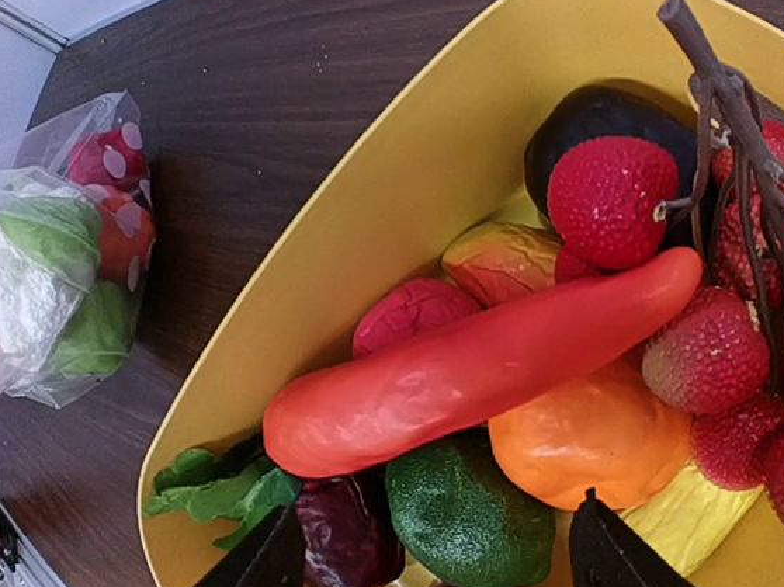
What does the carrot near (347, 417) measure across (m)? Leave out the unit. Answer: 0.031
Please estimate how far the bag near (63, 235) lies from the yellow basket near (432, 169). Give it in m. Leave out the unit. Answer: 0.202
